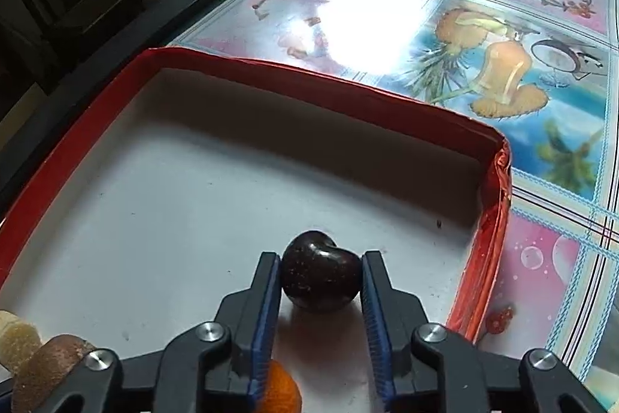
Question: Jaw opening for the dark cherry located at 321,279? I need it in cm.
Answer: about 2.6 cm

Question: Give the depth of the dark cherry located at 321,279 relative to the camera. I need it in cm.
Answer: about 10.5 cm

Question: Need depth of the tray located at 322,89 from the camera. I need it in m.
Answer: about 0.155 m

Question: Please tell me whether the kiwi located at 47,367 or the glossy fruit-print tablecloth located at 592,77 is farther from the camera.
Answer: the glossy fruit-print tablecloth

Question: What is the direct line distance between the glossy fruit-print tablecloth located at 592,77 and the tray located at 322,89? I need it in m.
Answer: about 0.159 m

